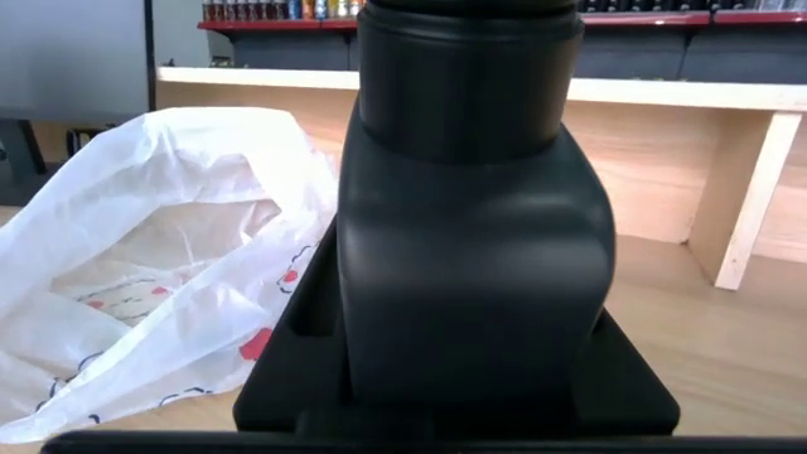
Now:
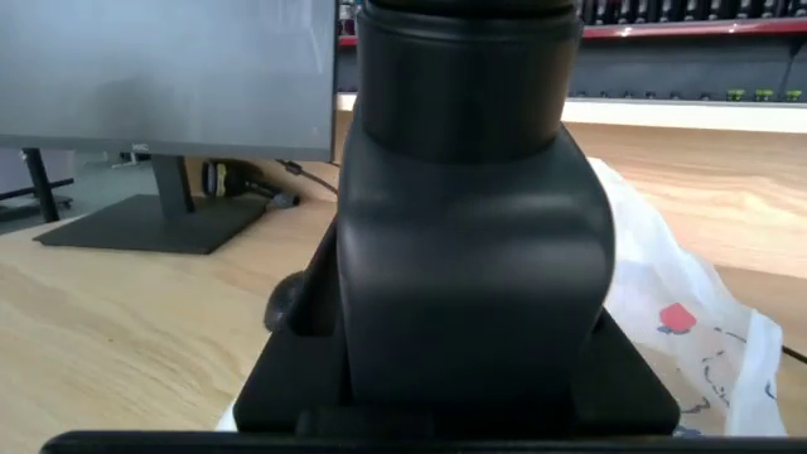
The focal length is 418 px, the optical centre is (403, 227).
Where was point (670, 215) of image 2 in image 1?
hidden
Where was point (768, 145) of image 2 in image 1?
hidden
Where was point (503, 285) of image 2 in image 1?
on the gripper
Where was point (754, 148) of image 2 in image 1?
hidden
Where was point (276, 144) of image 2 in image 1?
[98, 108]
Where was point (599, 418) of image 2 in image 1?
on the gripper
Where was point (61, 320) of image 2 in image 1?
out of view
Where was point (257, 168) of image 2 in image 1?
hidden
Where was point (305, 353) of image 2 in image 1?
on the gripper
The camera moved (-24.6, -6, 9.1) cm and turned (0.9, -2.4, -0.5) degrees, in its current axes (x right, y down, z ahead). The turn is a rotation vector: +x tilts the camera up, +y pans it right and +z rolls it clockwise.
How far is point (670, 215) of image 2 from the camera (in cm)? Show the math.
Same point in image 1: hidden, so can't triangulate
Estimated depth: about 48.3 cm
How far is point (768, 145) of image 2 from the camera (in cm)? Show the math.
Same point in image 1: hidden, so can't triangulate
Estimated depth: about 41.9 cm
